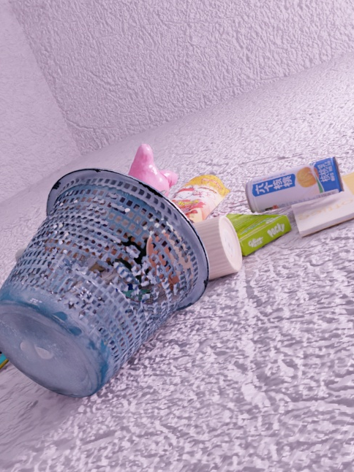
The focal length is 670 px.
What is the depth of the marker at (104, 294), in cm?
106.1
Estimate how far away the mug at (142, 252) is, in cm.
103.1
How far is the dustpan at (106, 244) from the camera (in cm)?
103.2
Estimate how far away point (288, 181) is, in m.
0.961
